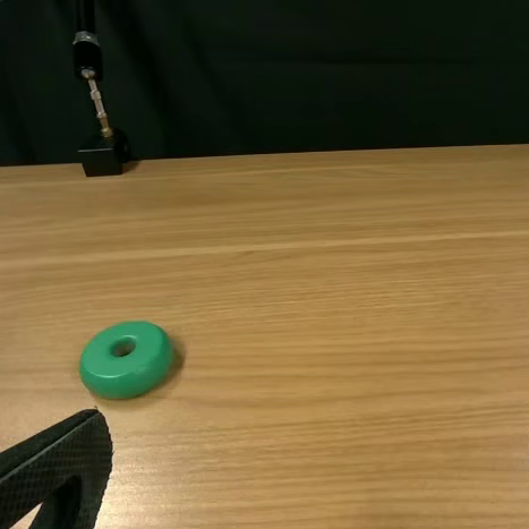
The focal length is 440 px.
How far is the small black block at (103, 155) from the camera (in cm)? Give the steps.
Actual span ≈ 6.7 cm
Edges: (81, 163), (128, 147)
Apparent span = √((128 − 81)² + (163 − 147)²) = 50 px
Distance from the camera = focal length × actual span ÷ apparent span = 440 × 6.7 ÷ 50 = 59.0 cm
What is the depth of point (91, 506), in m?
0.088
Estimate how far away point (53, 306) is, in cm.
35.3
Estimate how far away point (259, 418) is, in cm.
26.5
